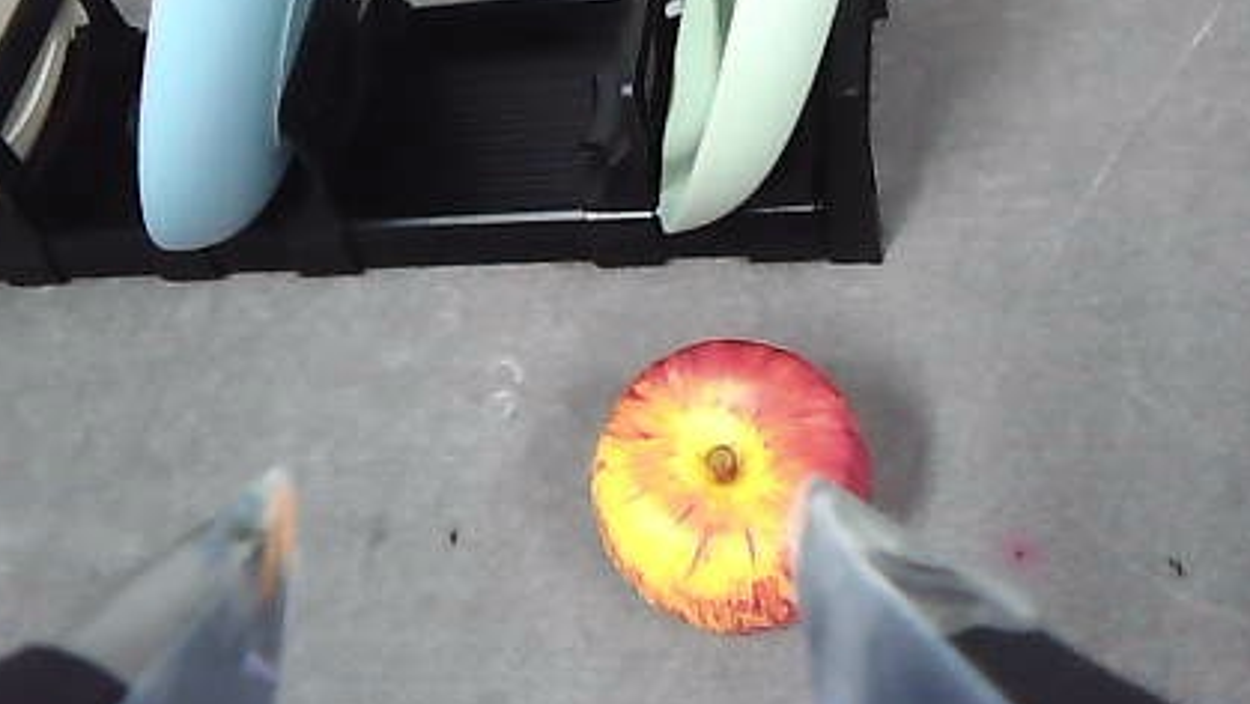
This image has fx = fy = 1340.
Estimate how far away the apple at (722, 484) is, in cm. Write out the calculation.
Actual span ≈ 7.0 cm
Endpoints: (652, 604), (797, 357)
Apparent span = sqrt((797 - 652)^2 + (604 - 357)^2) = 286 px
Depth = focal length * actual span / apparent span = 1340 * 7.0 / 286 = 32.8 cm
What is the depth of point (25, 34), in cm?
48.4
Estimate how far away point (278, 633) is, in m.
0.12
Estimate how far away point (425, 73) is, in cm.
51.5
